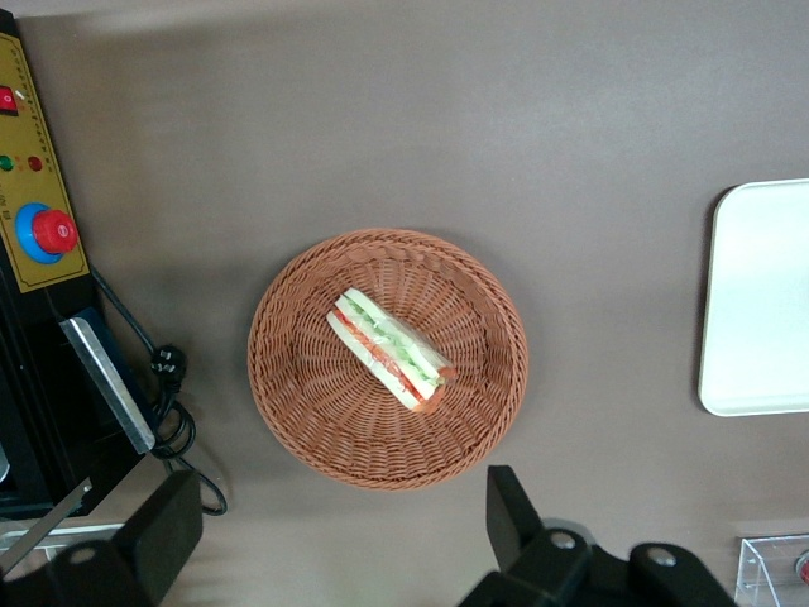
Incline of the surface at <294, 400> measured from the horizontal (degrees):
55
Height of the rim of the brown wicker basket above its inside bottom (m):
0.044
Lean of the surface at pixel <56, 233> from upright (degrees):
1
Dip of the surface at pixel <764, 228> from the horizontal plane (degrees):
0
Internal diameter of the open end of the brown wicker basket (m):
0.275
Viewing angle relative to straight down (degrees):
14
